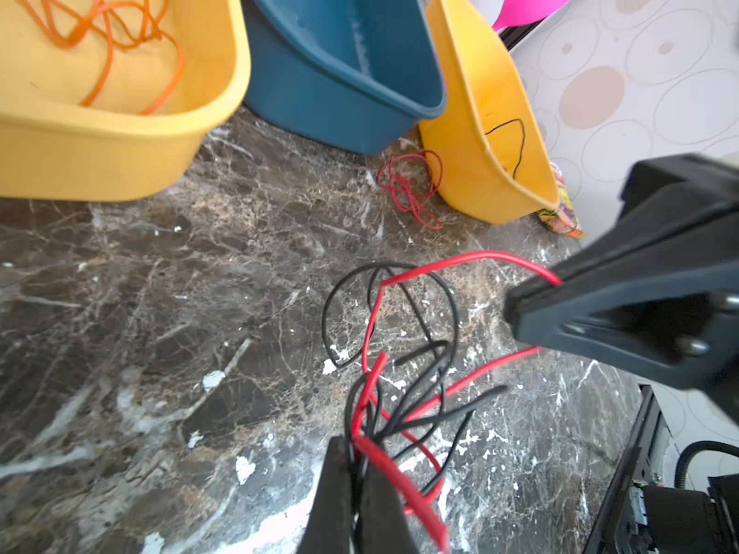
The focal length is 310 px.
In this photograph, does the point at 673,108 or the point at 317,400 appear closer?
the point at 317,400

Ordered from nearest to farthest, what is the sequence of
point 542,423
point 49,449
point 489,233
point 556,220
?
1. point 49,449
2. point 542,423
3. point 489,233
4. point 556,220

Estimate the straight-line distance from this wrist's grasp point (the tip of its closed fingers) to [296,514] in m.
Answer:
0.079

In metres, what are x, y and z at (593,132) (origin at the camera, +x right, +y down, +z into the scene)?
(0.439, -0.266, 0.635)

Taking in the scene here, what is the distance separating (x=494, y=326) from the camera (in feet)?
1.023

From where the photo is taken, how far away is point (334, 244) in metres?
0.210

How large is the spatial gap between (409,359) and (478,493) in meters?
0.106

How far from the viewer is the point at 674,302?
0.126 metres

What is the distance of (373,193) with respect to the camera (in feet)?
0.833

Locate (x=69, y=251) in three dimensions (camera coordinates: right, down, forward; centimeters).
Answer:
(-12.0, -1.0, 11.8)

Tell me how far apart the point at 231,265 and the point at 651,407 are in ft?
2.368

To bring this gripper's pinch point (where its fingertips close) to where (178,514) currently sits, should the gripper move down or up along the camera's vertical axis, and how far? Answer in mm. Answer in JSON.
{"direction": "down", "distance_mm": 36}

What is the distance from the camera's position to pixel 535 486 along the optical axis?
0.901 ft

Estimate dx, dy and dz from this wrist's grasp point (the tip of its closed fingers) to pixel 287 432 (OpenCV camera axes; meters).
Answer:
(-0.035, 0.021, 0.059)

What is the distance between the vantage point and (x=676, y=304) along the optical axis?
0.412ft

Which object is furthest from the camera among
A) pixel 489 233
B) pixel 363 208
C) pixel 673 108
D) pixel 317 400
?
pixel 673 108

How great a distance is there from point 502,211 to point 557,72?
1.774 feet

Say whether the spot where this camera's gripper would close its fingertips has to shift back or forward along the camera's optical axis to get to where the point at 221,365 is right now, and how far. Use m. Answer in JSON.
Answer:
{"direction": "forward", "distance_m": 0.049}

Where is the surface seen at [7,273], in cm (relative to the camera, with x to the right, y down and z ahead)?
(-13.1, -0.1, 10.5)

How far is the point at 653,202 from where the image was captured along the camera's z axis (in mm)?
126

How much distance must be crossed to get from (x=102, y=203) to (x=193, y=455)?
10.9 centimetres

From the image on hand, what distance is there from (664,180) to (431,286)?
153 mm

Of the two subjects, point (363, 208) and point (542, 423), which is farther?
point (542, 423)

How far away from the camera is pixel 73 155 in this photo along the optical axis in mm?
92

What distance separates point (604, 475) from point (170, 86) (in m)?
0.526

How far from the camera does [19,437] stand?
9.6 centimetres

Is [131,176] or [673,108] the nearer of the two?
[131,176]
